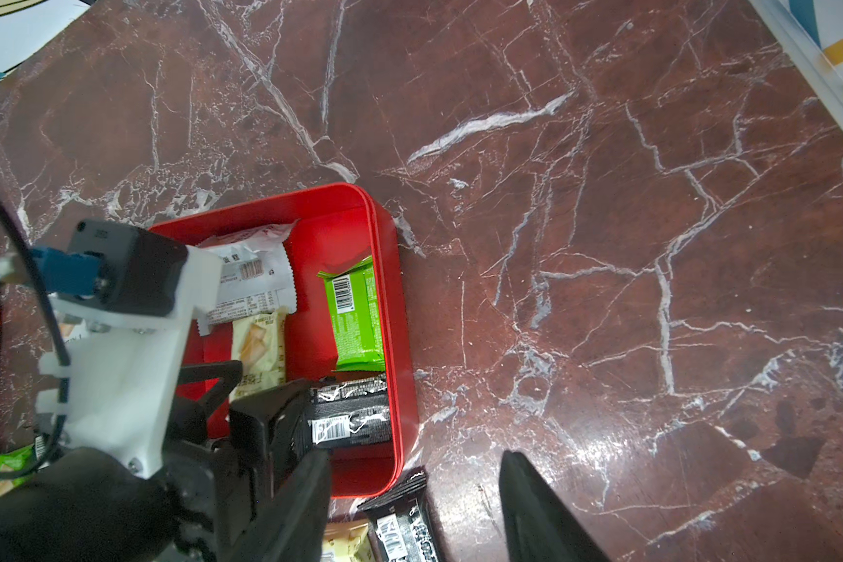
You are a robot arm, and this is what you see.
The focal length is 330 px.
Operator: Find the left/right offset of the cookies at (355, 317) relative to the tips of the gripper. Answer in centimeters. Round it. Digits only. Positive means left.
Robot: 5
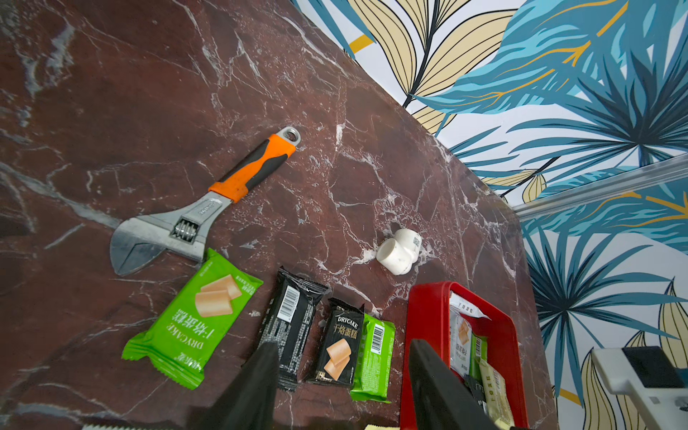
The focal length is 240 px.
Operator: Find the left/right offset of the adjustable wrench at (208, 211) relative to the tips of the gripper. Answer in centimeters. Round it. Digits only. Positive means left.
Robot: 11
